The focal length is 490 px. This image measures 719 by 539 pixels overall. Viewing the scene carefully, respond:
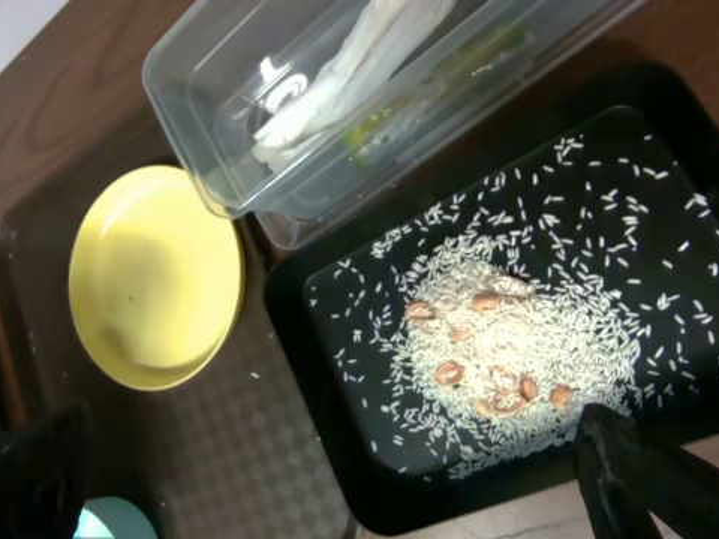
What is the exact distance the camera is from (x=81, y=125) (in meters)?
0.460

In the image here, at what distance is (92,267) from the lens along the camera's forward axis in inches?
16.79

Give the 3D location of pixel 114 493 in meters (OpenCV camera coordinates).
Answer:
(-0.216, 0.198, 0.414)

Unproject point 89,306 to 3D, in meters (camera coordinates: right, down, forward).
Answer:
(-0.244, 0.033, 0.423)

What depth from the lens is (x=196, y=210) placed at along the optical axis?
394 millimetres

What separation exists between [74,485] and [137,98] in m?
0.432

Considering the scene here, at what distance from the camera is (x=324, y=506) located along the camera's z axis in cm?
34.4

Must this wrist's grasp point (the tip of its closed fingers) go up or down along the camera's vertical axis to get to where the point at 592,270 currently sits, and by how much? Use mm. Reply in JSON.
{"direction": "up", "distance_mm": 34}

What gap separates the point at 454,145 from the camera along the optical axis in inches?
12.81

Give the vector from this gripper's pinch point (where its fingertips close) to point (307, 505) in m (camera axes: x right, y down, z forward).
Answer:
(-0.031, 0.136, 0.254)

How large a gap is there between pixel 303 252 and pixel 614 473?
0.280m

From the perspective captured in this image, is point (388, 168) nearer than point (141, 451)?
Yes

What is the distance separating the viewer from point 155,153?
421 mm

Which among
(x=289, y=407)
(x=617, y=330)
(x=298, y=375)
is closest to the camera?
(x=617, y=330)

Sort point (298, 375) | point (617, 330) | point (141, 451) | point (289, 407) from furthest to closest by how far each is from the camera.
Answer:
point (141, 451) > point (289, 407) > point (298, 375) > point (617, 330)

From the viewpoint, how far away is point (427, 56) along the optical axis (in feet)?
0.863

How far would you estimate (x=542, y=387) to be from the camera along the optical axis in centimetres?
29.8

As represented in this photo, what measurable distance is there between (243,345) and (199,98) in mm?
185

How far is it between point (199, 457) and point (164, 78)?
0.938 feet

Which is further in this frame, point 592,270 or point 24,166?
point 24,166

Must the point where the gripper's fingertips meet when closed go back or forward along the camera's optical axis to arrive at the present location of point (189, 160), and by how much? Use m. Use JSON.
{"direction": "forward", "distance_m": 0.189}

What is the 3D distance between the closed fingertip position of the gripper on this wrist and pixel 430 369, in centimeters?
23.6

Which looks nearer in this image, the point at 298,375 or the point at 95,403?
the point at 298,375

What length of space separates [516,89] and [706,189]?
4.70 inches

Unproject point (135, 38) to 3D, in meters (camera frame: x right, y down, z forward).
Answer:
(-0.211, -0.218, 0.441)

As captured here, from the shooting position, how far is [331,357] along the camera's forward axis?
349 millimetres

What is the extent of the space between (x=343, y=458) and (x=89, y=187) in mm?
345
